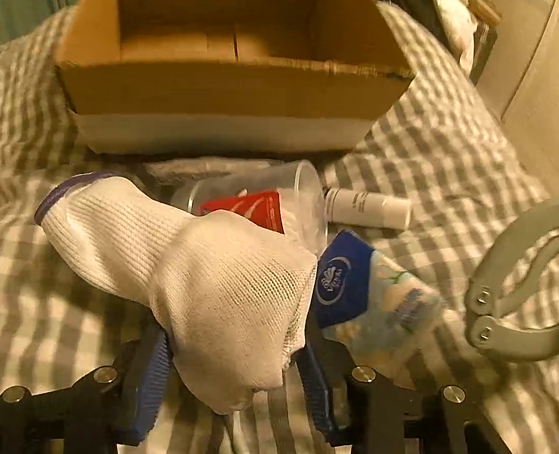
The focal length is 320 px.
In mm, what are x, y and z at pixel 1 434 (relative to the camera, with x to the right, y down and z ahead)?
(-60, 48, 39)

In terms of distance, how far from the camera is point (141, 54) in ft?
0.825

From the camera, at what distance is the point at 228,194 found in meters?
0.180

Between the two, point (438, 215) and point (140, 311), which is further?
point (438, 215)

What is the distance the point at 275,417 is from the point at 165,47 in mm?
316

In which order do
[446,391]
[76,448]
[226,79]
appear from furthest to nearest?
[226,79], [446,391], [76,448]

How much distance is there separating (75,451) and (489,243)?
0.725 ft

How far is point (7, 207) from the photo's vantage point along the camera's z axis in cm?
15.2

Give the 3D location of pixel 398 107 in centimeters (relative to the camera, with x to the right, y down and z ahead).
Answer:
(11.4, -11.1, 26.8)

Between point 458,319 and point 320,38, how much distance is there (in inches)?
11.34

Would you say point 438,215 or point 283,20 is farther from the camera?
point 283,20

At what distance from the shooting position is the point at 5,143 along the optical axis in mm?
197

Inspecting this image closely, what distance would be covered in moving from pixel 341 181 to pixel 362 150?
1.67 inches

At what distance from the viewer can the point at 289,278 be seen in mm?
98

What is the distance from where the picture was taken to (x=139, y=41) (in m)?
0.257

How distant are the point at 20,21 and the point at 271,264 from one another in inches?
76.44

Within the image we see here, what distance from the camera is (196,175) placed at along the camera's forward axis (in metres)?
0.192

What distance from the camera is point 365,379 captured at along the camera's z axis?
0.076 m

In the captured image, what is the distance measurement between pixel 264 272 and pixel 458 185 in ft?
0.598

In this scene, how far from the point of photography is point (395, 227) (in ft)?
0.645

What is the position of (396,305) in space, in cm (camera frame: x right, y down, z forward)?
(5.4, 3.5, 13.4)

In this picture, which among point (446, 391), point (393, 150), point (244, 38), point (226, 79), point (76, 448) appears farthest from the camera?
point (244, 38)

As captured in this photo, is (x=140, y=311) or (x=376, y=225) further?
(x=376, y=225)
